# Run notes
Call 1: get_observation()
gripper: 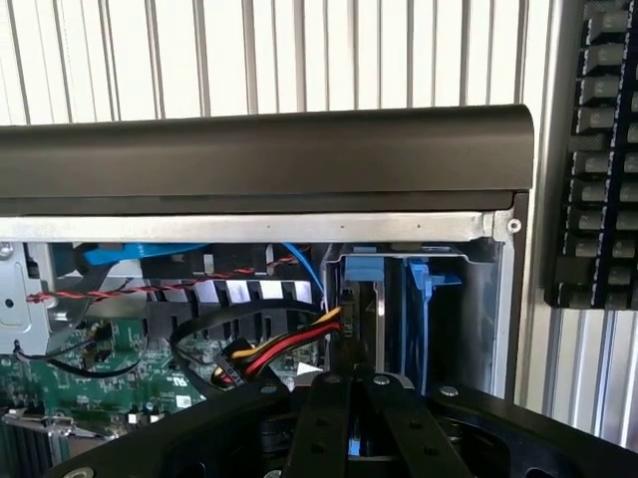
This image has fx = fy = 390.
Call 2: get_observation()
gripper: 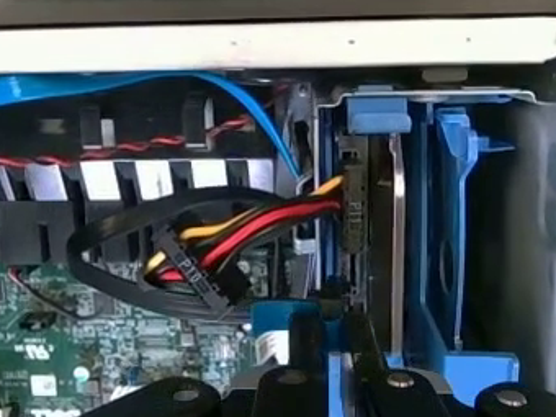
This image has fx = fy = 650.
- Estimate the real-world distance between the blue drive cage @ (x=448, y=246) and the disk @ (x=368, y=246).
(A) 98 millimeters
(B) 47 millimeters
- (B)
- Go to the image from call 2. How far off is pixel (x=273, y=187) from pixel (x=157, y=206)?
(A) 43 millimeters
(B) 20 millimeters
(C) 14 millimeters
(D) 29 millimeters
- (A)
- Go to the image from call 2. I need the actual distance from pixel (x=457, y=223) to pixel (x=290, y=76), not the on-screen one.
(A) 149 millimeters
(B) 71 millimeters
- (B)
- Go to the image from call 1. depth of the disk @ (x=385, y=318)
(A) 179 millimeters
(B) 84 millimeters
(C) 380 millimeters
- (A)
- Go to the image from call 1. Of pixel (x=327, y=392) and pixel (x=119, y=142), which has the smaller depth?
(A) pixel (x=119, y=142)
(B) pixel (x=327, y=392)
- (B)
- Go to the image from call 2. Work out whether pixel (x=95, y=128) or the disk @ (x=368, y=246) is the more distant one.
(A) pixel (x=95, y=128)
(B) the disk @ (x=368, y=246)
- (A)
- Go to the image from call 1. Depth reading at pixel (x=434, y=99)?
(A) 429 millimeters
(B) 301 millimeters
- (B)
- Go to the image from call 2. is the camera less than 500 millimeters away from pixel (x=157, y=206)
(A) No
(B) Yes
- (B)
